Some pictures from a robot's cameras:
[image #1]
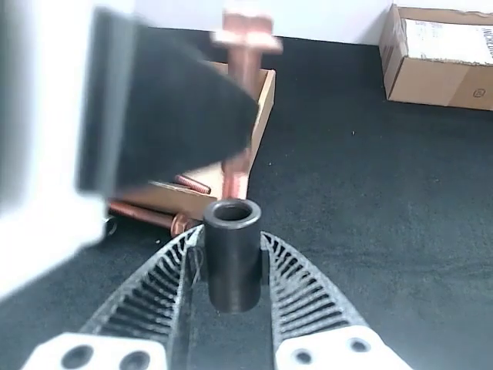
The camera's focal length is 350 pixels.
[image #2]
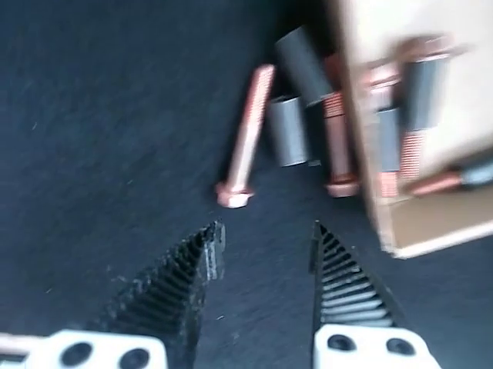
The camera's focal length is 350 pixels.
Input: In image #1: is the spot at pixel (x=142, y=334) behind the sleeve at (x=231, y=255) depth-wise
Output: nope
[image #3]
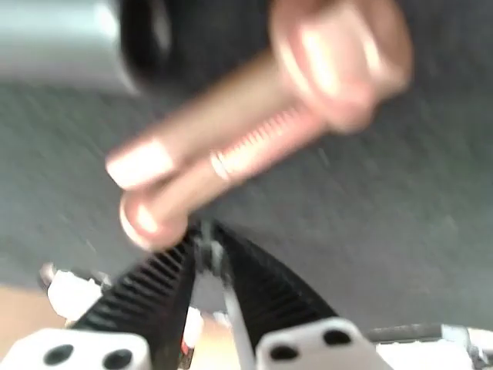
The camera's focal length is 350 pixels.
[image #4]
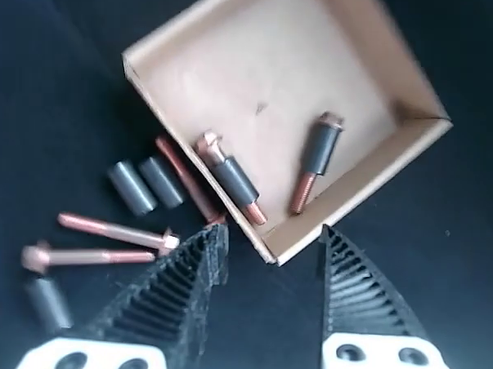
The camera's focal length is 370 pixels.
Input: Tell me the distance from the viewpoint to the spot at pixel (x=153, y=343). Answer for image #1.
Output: 7.5 cm
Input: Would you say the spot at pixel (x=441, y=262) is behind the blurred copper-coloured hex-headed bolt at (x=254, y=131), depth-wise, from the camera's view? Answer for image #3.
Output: yep
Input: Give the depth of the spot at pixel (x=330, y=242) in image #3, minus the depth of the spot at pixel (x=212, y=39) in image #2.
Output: -5.9 cm
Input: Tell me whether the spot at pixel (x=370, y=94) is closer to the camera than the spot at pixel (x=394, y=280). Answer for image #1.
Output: nope
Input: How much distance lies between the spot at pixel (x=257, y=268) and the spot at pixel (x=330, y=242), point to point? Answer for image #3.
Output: 3.5 cm
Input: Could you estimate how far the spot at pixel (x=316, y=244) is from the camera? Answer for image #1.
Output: 26.2 cm
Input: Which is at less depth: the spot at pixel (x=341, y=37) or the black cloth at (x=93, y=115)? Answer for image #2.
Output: the spot at pixel (x=341, y=37)
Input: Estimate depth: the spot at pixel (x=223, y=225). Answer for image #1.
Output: 11.1 cm
